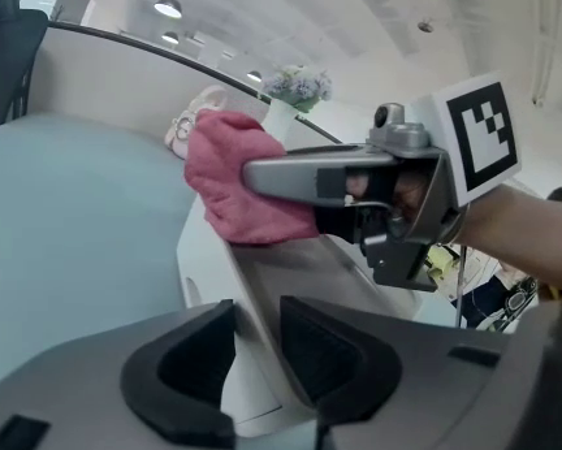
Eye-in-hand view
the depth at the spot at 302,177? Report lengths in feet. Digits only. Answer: 0.4
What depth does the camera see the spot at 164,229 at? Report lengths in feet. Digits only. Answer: 0.8
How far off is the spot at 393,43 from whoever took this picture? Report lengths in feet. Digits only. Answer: 8.7
